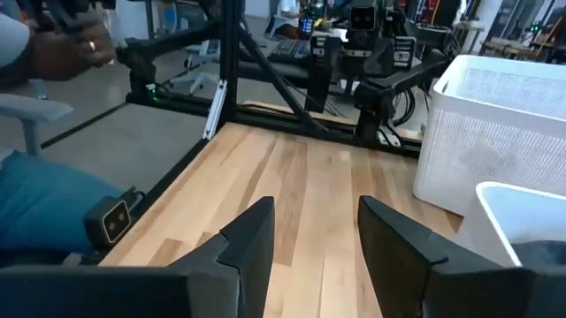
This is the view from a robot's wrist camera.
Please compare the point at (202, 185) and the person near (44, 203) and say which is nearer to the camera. It looks like the point at (202, 185) is nearer.
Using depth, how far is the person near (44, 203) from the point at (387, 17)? About 872mm, straight-line.
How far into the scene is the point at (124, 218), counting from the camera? The point at (124, 218) sits about 383mm away.
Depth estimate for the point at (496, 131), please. About 416mm from the camera.
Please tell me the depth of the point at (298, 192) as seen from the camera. Close to 532mm.
